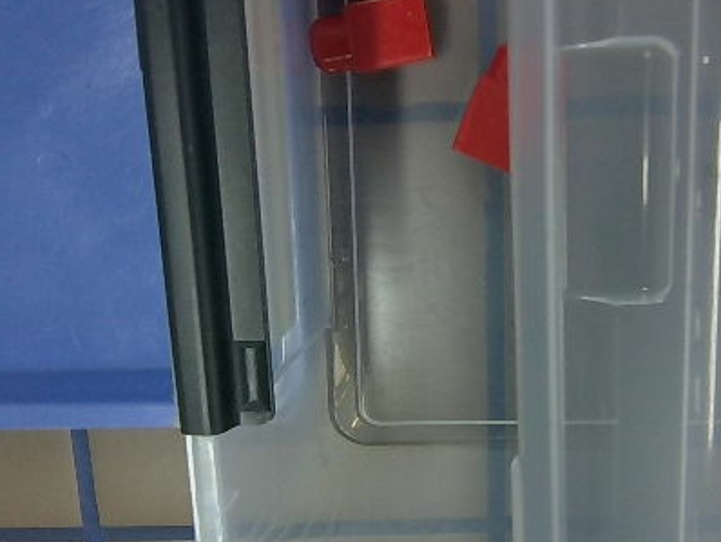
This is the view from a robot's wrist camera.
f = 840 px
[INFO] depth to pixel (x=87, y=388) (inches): 18.7
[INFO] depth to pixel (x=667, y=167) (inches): 17.1
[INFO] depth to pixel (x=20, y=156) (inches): 18.3
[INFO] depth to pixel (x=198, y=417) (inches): 11.4
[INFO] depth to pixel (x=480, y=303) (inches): 18.0
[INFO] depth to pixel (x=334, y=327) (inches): 18.4
